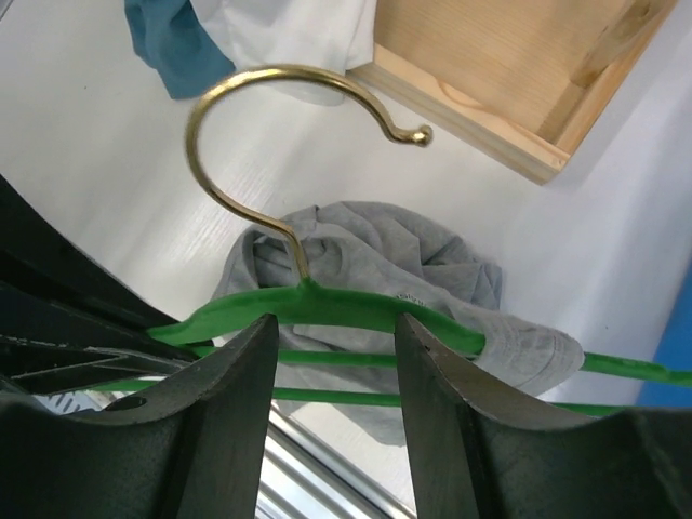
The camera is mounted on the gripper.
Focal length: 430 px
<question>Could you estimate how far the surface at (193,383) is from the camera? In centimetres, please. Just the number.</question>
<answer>9</answer>
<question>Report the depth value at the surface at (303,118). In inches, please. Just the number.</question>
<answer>17</answer>
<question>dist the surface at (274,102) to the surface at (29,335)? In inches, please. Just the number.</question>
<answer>13</answer>
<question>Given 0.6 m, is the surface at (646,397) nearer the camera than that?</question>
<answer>yes</answer>
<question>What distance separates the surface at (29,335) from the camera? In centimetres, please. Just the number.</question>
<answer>15</answer>
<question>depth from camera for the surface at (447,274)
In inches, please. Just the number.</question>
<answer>14</answer>
